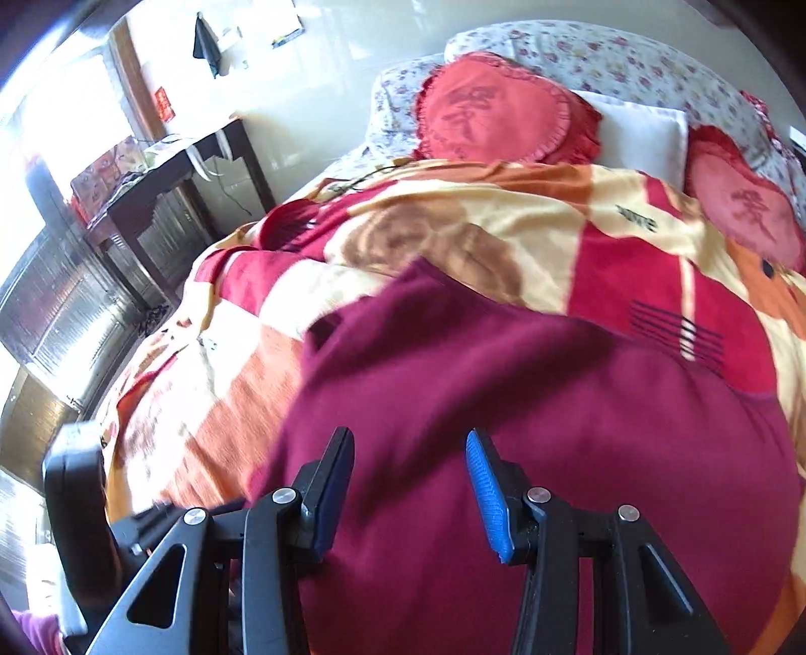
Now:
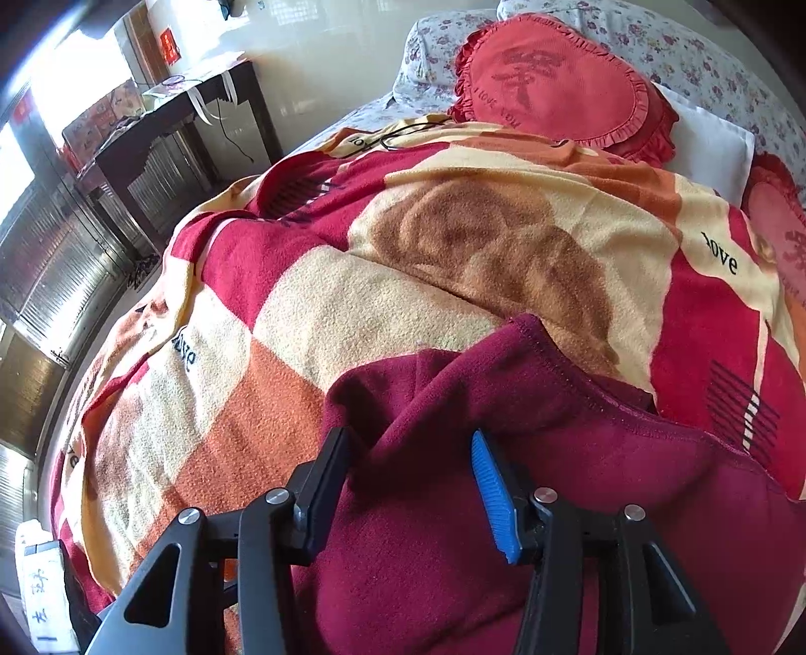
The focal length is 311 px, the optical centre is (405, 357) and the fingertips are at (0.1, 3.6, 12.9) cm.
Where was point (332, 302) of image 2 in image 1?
[312, 289]
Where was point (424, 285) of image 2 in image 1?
[372, 273]
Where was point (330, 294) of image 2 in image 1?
[312, 285]
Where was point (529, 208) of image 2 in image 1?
[448, 214]
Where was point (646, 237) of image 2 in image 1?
[550, 216]
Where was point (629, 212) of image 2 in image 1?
[533, 201]
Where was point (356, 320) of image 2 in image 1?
[328, 296]
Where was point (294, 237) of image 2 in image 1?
[287, 256]
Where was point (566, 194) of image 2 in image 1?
[477, 199]
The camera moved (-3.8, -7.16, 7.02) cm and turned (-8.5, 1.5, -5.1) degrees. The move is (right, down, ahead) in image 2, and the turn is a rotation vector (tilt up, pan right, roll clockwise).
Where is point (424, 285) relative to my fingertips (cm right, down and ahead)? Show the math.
Match in image 1: (372, 273)
Lens distortion: small
Corrected for the turn = (372, 273) rotated by (8.5, -1.5, 5.1) degrees = (372, 218)
Parallax in y = 218 - 285 = -67 px
Pixels from centre = 218 - 357 = -139 px
Depth = (focal length * move down - pixels from centre * move ahead) / parallax = (311 * (-7.16) - (-139) * 7.02) / (-67) = (-2226.76 - (-975.78)) / (-67) = -1250.98 / (-67) = 18.7 cm
Right of the camera = (x - centre x) * depth / focal length = (424 - 405) * 18.7 / 311 = 1.1 cm
Down from the camera = (y - centre y) * depth / focal length = (285 - 357) * 18.7 / 311 = -4.3 cm
Offset = (right, down, depth) - fingertips = (1.1, -4.3, 18.7) - (0.1, 3.6, 12.9) = (1.0, -7.9, 5.8) cm
If I closed now, would that point be between the fingertips? no
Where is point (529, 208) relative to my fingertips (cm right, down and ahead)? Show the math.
Match in image 1: (448, 214)
Lens distortion: too large to triangulate
Estimated depth: about 19.0 cm
Right of the camera: about 8.8 cm
Down from the camera: about -10.5 cm
Offset = (right, down, depth) - fingertips = (8.8, -10.5, 19.0) - (0.1, 3.6, 12.9) = (8.7, -14.1, 6.1) cm
If I closed now, would that point be between the fingertips? no
